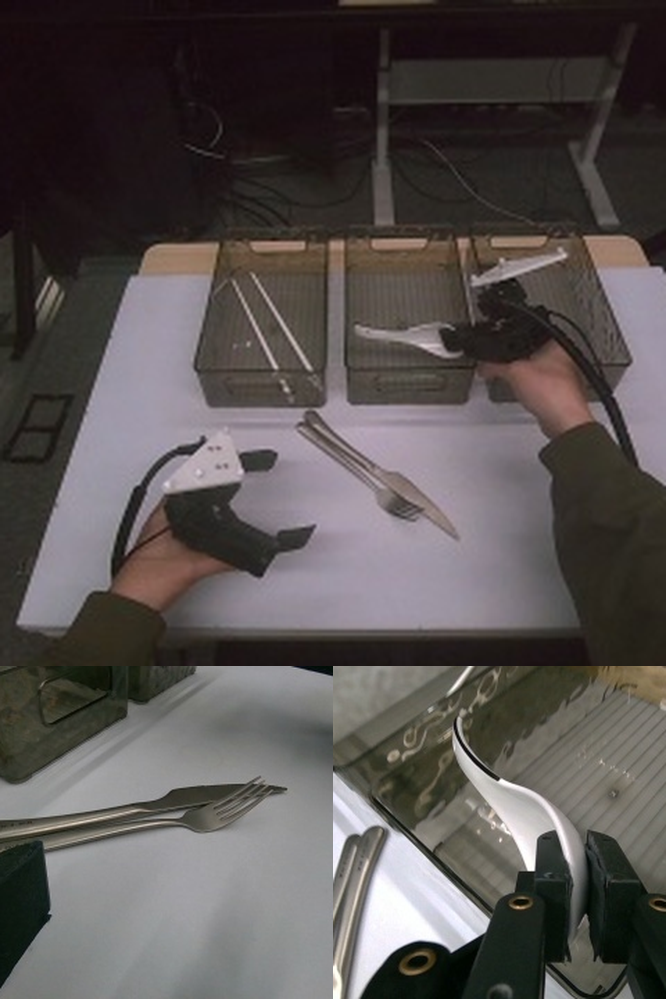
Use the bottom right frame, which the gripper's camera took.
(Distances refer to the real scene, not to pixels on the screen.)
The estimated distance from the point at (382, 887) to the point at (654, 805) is 8.1 inches.
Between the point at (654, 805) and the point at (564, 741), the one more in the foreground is the point at (654, 805).
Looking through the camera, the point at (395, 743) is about 7.5 inches away.
